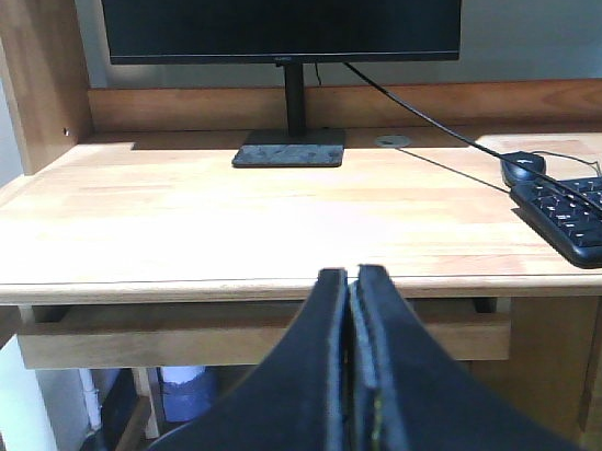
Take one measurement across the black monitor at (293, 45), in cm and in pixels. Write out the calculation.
Actual size ≈ 53.1 cm
Opposite edges: (109, 45), (458, 45)
Size in pixels = 458 − 109 = 349 px
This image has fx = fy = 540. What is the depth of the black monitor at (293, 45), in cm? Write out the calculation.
Depth = focal length × actual size ÷ size in pixels = 540 × 53.1 ÷ 349 = 82.2 cm
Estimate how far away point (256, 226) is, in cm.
66.3
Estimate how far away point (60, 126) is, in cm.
91.2
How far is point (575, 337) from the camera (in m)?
0.642
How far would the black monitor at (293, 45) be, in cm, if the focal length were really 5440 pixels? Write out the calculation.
Depth = focal length × actual size ÷ size in pixels = 5440 × 53.1 ÷ 349 = 827.7 cm
